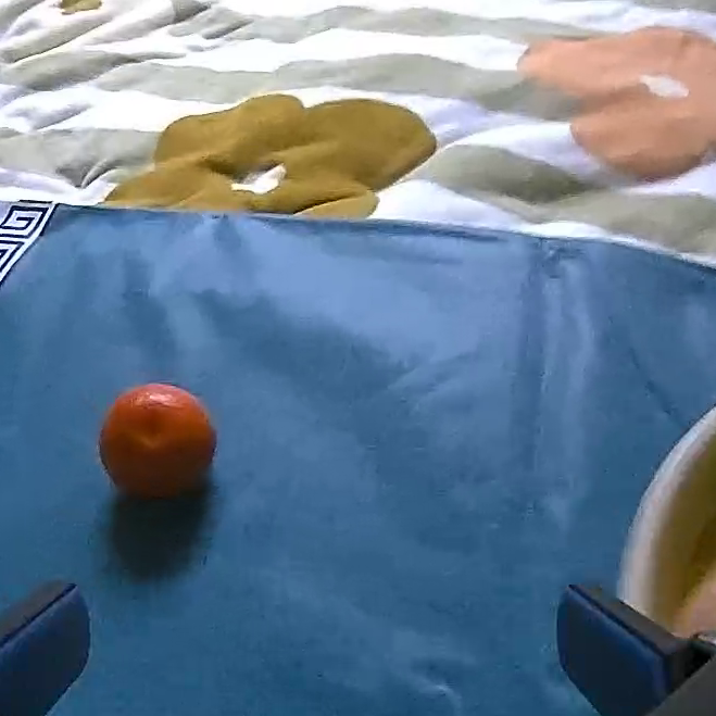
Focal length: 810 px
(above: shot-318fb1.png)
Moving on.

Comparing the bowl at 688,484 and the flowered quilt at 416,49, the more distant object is the flowered quilt.
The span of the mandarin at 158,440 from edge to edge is four centimetres.
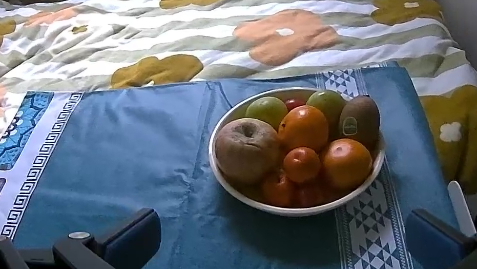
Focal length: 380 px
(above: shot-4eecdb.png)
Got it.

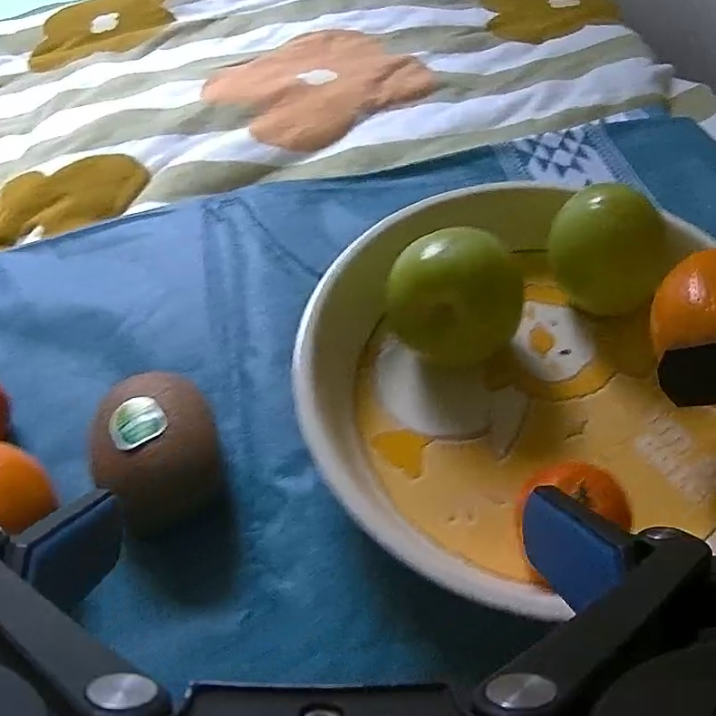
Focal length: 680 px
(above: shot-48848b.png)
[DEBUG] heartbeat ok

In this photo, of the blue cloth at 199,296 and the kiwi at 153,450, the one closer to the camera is the kiwi.
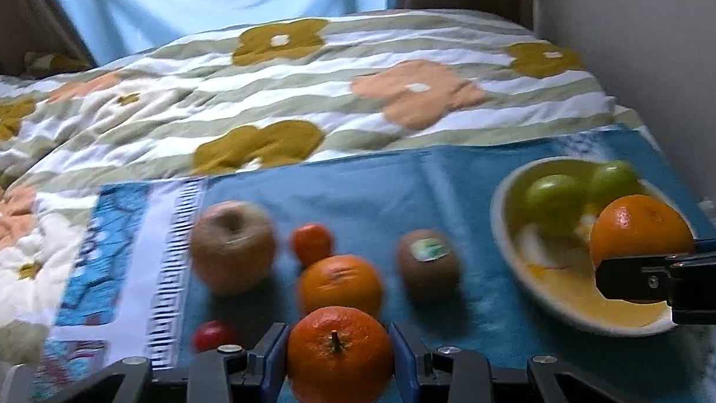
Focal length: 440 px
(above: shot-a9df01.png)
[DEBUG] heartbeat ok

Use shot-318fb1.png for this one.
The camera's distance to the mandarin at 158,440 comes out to twenty-four centimetres.
